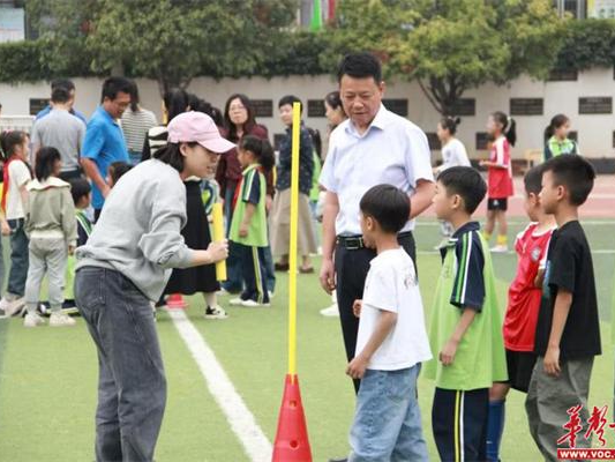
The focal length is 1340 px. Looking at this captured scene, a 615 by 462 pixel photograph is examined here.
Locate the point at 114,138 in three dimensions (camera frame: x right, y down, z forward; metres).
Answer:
(-1.59, -0.77, 11.05)

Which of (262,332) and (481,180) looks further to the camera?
(262,332)

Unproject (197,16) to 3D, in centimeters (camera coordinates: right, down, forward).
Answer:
(-300, -585, 3663)

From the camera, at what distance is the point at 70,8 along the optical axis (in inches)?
1499

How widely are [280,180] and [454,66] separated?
2307cm

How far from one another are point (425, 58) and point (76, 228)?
86.6 ft

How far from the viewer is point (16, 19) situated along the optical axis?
42.2 m

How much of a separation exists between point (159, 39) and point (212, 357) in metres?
27.9

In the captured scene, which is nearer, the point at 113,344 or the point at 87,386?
the point at 113,344

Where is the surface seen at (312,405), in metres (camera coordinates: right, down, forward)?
(0.03, 1.05, 8.02)

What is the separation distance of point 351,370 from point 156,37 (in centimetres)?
3179

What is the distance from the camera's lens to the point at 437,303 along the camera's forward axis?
6166 mm

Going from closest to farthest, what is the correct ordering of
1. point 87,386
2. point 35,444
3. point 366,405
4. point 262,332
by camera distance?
point 366,405 < point 35,444 < point 87,386 < point 262,332

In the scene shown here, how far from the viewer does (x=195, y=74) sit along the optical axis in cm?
3976

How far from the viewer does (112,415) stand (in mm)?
6123

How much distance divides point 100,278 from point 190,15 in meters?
31.4

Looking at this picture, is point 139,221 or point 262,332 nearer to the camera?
point 139,221

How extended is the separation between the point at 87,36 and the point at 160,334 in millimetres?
28881

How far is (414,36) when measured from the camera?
36.5 m

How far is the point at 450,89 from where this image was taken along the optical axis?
129ft

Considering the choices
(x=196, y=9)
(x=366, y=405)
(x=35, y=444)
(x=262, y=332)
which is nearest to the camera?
(x=366, y=405)

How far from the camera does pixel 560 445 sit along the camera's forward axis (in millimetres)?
6078

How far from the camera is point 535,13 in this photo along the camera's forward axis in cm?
3703
